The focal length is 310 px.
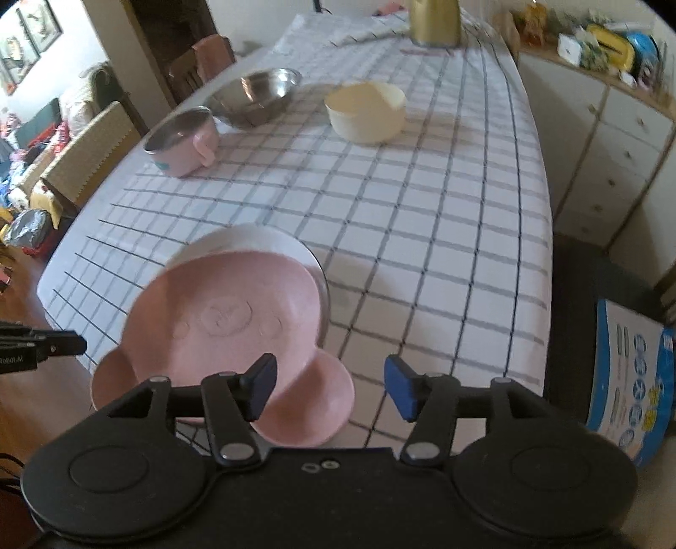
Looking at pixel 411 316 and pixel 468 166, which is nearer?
pixel 411 316

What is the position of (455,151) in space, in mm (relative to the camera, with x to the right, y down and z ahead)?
(173, -191, 388)

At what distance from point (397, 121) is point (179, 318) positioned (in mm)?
370

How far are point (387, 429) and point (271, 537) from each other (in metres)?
0.221

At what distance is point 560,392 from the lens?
1.552ft

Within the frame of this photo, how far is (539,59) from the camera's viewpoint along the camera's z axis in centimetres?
55.6

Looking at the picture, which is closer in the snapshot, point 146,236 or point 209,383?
point 209,383

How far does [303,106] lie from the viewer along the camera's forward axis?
0.513 m

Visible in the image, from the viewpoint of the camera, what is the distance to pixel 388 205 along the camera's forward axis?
1.161ft

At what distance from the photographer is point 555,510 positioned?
3.2 cm

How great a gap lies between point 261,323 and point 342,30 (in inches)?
37.93

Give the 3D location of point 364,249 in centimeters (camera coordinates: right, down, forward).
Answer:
(3.4, -4.0, 32.7)

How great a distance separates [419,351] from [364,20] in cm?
106.1

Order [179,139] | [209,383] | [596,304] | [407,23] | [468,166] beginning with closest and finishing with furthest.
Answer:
1. [209,383]
2. [468,166]
3. [179,139]
4. [596,304]
5. [407,23]

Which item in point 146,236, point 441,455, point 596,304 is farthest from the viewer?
point 596,304

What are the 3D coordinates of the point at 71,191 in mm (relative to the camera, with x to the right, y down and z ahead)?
(-1631, -605, 1392)

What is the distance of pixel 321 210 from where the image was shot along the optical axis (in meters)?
0.366

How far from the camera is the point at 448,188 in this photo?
0.355 meters

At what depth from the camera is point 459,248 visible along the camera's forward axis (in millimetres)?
309

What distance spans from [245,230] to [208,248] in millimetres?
48

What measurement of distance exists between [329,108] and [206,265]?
0.270m

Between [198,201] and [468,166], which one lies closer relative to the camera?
[468,166]

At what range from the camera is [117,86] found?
149.6cm
